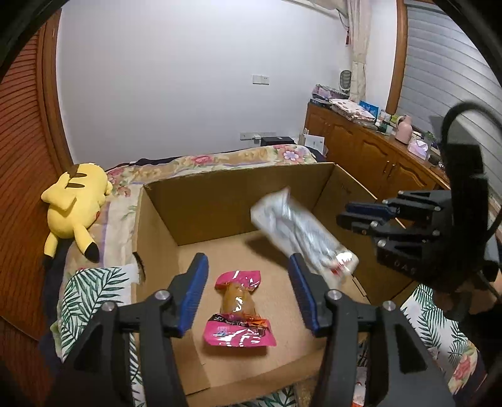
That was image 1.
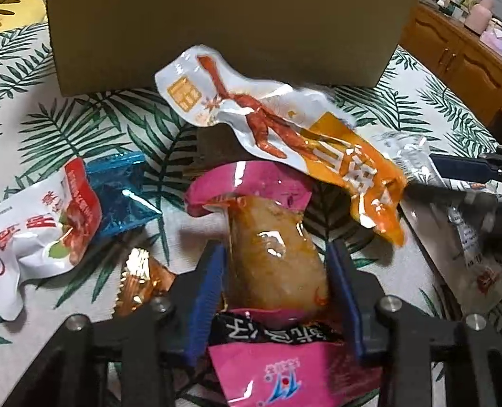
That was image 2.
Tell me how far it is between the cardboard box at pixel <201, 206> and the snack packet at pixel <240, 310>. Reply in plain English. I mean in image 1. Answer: I get 14.9 cm.
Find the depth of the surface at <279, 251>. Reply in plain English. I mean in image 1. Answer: Estimated at 30.9 cm.
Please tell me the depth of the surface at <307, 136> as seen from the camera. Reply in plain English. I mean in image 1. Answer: About 187.3 cm.
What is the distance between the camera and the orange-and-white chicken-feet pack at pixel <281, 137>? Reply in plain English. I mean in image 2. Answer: Depth: 15.1 cm.
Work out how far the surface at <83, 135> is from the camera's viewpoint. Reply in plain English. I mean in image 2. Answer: Close to 17.2 cm.
